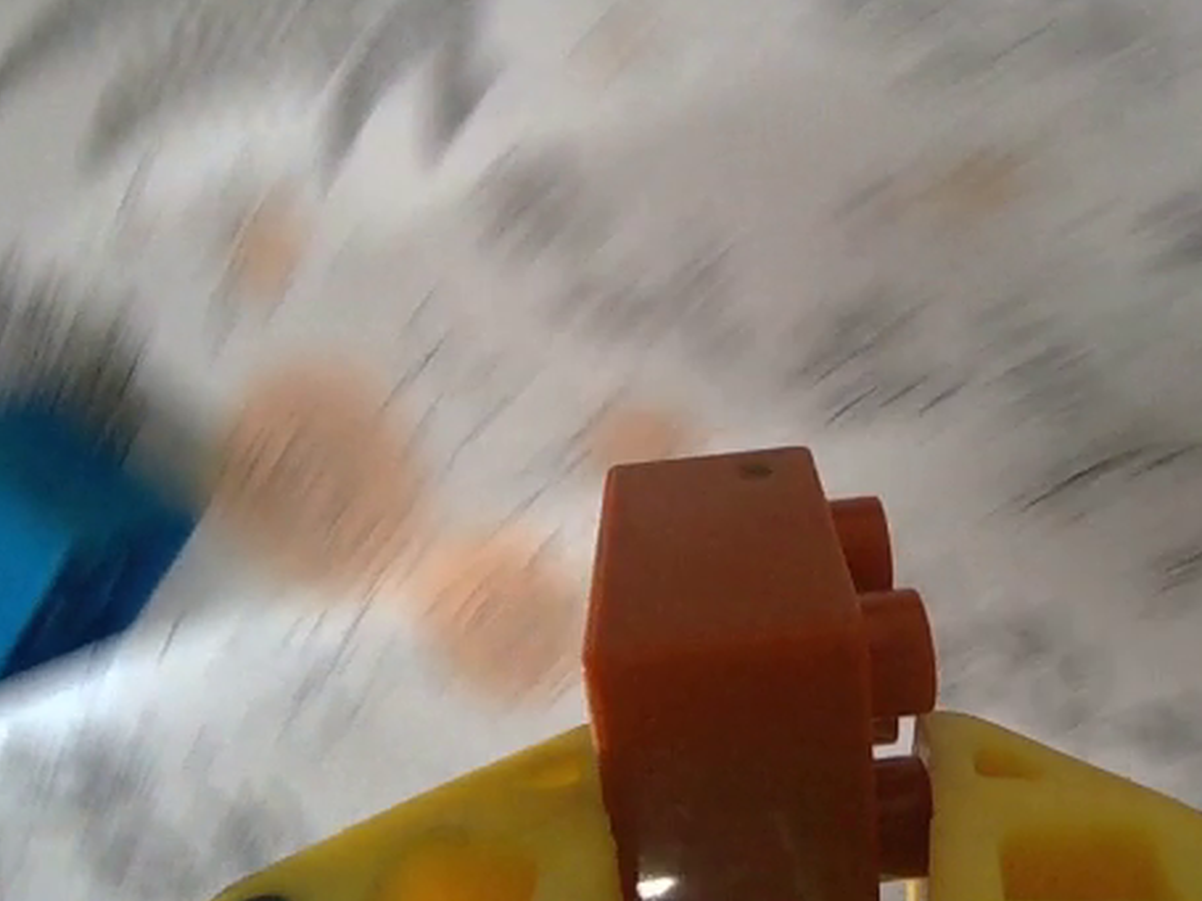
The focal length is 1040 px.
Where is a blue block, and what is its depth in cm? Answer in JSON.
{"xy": [25, 529], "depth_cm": 15.0}
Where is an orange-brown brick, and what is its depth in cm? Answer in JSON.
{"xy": [730, 677], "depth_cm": 6.9}
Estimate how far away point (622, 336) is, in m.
0.171
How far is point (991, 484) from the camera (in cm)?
16.6
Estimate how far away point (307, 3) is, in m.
0.173
